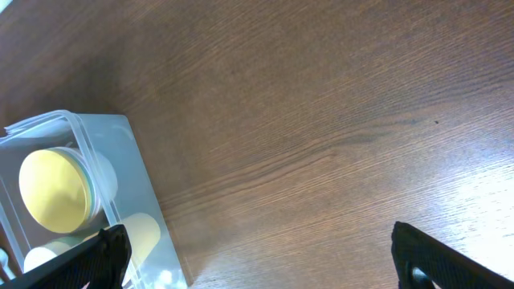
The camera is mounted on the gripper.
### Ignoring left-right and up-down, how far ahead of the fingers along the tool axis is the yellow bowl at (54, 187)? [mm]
226

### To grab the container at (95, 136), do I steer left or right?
left

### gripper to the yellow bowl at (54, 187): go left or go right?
left

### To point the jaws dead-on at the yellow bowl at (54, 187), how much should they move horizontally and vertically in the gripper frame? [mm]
left: 279; down: 132

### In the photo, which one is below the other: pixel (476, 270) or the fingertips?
Pixel (476, 270)

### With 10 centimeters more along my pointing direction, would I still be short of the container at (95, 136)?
Yep

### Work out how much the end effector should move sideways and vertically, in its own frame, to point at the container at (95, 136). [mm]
left: 194; down: 50

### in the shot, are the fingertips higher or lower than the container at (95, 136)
Lower

